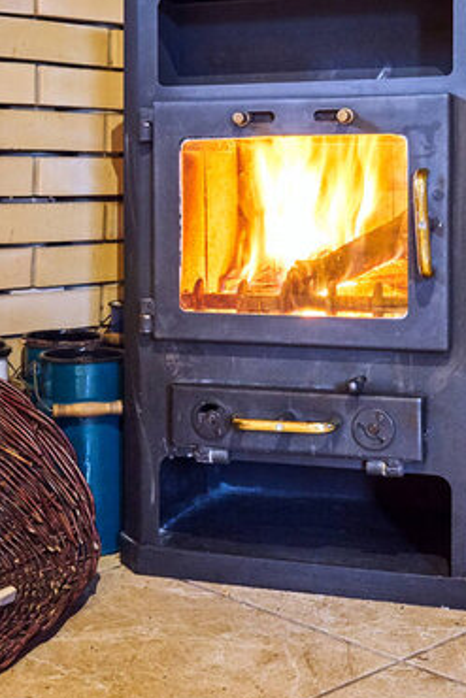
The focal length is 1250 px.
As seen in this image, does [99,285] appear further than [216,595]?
Yes

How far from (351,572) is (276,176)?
74 centimetres

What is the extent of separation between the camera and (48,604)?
2103mm

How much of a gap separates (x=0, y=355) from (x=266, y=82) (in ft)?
2.51

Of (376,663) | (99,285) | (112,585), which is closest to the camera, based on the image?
(376,663)

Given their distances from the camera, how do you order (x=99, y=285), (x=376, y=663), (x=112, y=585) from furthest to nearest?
(x=99, y=285), (x=112, y=585), (x=376, y=663)

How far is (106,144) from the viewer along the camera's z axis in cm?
298

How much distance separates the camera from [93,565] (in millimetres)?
2192

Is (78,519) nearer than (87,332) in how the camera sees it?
Yes

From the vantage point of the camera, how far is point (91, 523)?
7.37 ft

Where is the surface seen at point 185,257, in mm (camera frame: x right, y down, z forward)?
(-89, -172, 2337)

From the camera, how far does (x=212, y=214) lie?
2.32 meters

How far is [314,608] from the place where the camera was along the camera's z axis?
2.27 meters

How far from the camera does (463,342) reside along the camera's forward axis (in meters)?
2.20

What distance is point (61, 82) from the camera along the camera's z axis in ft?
9.45

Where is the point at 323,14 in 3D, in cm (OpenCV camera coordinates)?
(18, -65, 241)

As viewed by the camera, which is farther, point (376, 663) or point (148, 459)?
point (148, 459)

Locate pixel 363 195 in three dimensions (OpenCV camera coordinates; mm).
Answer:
(234, -277, 2239)

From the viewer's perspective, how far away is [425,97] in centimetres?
214

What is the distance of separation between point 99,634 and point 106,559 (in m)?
0.43

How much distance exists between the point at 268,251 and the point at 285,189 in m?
0.12

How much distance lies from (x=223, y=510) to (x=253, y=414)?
43 cm

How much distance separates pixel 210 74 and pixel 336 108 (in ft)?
1.34
